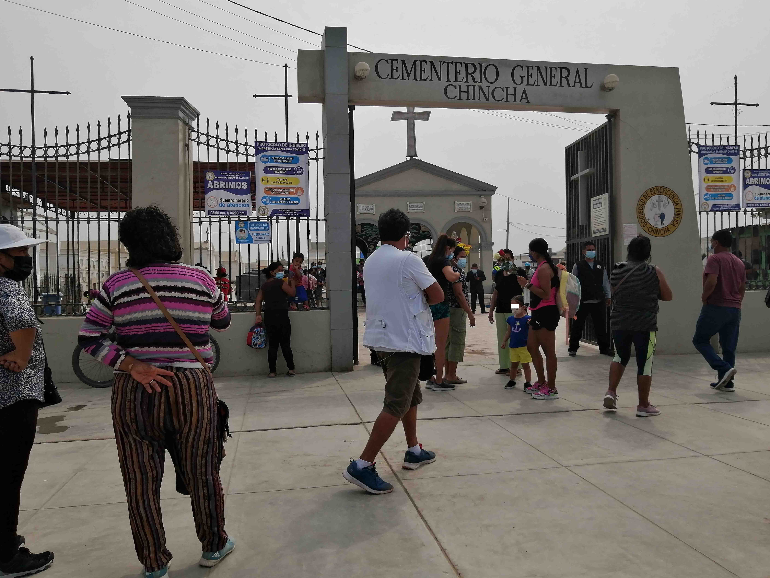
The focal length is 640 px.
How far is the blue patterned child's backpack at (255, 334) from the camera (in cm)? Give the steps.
Endpoints: (256, 324), (256, 348)
Actual size ≈ 33.8 cm
Size in pixels = 348 - 324 = 24 px
Depth = focal length · actual size / size in pixels = 640 · 33.8 / 24 = 901.3 cm
